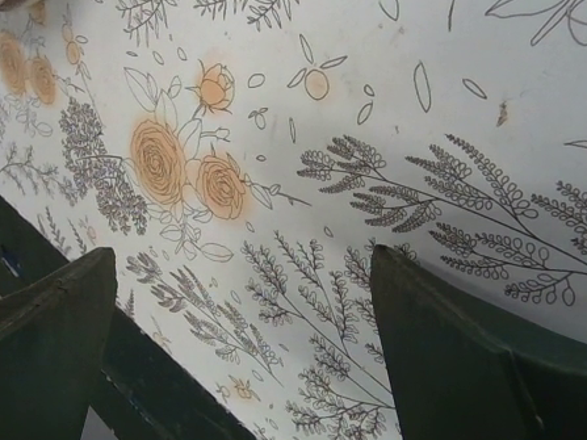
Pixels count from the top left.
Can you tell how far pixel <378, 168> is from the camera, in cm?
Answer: 15.5 centimetres.
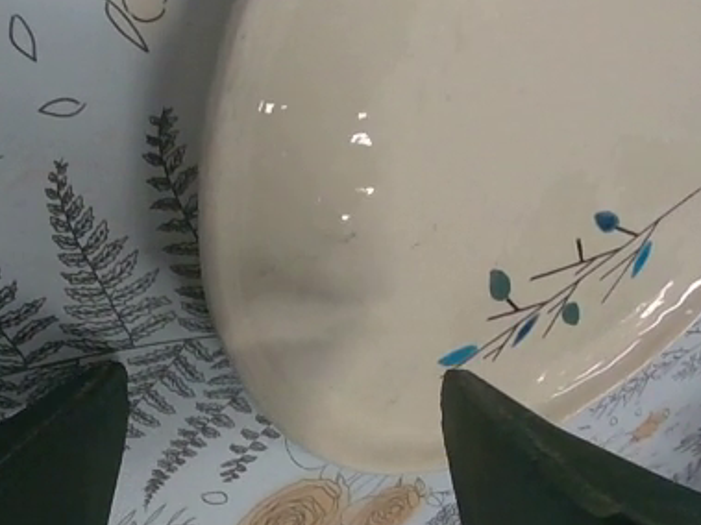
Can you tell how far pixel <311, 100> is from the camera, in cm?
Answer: 13.1 centimetres.
